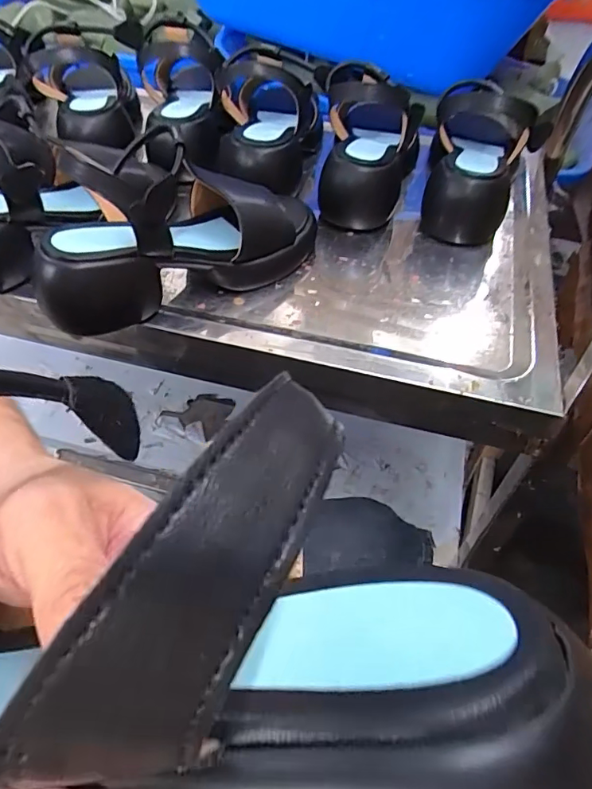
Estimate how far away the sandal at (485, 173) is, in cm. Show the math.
Edges: (507, 94), (429, 238)
Actual span ~ 16.7 cm
Apparent span = sqrt((507 - 429)**2 + (238 - 94)**2) = 164 px
Focal length ~ 510 px
Distance from the camera = focal length * actual span / apparent span = 510 * 16.7 / 164 = 51.9 cm
